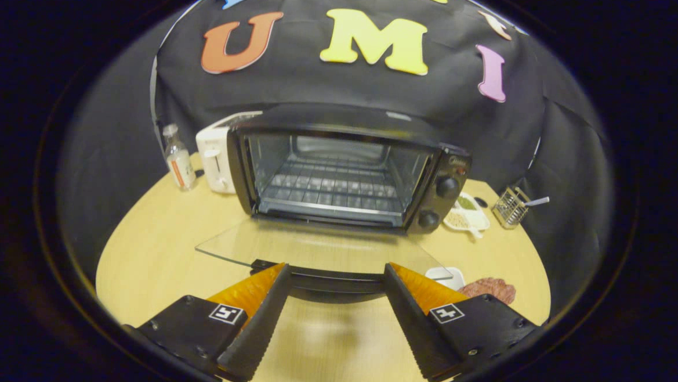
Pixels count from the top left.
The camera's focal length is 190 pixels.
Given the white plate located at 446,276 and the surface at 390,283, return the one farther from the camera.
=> The white plate located at 446,276
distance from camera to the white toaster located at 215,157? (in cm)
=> 30.6 cm
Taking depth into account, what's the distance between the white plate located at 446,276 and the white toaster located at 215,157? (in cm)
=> 46.9 cm
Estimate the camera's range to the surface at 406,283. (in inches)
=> 4.2 in
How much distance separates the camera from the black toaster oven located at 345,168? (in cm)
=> 44.6 cm
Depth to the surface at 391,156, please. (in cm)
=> 42.3 cm
